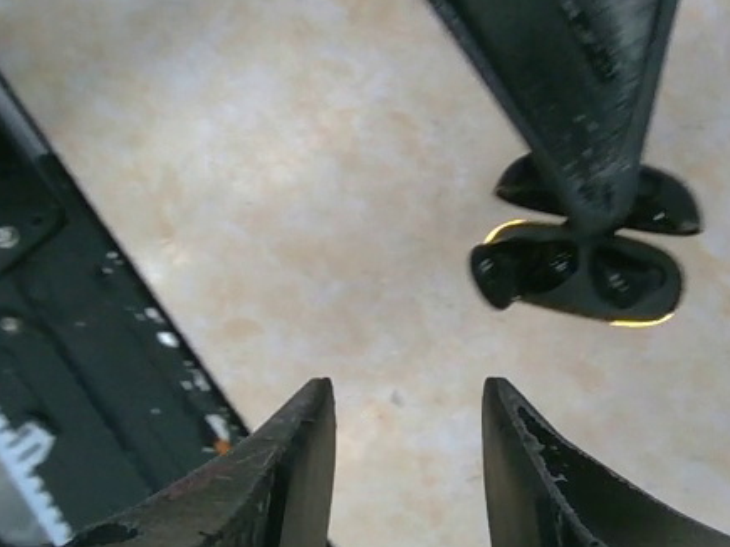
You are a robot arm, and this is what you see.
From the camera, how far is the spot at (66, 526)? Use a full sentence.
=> Seen from the camera, the spot at (66, 526) lies at a depth of 43.1 centimetres.
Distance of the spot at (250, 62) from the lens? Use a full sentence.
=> The camera's distance to the spot at (250, 62) comes out to 45.3 centimetres.
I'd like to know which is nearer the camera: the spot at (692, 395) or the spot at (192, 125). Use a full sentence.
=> Between the spot at (692, 395) and the spot at (192, 125), the one that comes first in depth is the spot at (692, 395).
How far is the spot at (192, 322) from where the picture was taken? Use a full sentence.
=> The z-distance from the camera to the spot at (192, 322) is 43.8 centimetres.
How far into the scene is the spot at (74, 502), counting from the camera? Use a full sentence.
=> The camera sees the spot at (74, 502) at a depth of 43.2 centimetres.
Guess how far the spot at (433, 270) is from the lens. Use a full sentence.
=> The spot at (433, 270) is at a depth of 41.0 centimetres.
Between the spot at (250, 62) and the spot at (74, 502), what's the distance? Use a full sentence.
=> The distance from the spot at (250, 62) to the spot at (74, 502) is 28.0 centimetres.
